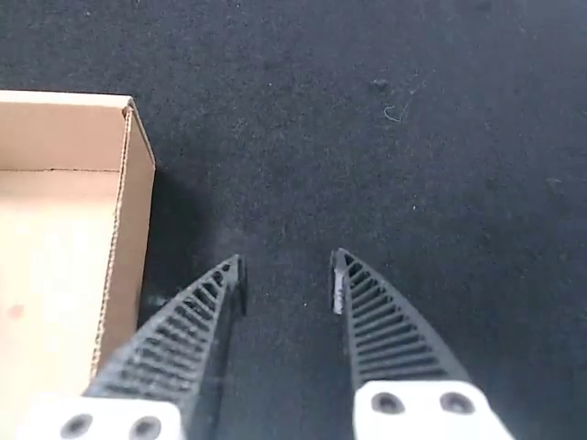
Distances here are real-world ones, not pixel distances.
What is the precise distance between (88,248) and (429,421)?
17.0 cm

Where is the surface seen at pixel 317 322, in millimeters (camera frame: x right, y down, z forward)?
(13, 49, 190)

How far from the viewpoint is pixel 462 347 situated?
0.623 feet

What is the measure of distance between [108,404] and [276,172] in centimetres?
15.7

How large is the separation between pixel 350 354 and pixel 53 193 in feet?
0.576

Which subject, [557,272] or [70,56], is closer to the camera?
[557,272]

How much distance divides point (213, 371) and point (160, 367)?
1.2 cm

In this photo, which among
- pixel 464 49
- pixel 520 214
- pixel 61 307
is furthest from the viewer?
pixel 464 49

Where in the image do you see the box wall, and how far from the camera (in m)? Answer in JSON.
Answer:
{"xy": [128, 229], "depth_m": 0.163}

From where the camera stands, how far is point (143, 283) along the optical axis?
191 millimetres

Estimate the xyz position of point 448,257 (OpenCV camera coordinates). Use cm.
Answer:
(8.0, 2.1, 20.8)

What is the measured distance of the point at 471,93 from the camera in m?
0.254

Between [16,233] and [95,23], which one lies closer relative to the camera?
[16,233]

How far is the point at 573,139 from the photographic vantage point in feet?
0.798

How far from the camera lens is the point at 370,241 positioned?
0.208m

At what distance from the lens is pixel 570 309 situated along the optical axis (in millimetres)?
201

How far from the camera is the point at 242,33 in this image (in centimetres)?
26.1

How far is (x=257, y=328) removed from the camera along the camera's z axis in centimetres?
18.7
